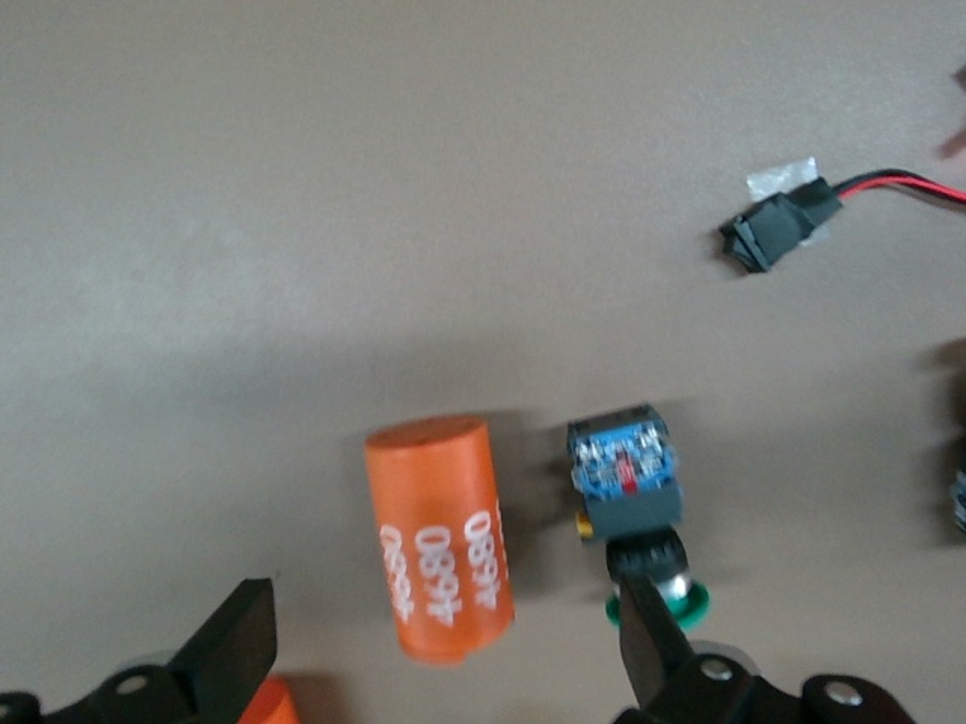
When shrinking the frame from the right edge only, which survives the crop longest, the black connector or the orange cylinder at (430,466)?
The orange cylinder.
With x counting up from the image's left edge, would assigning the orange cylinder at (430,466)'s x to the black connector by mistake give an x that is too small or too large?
Too small.
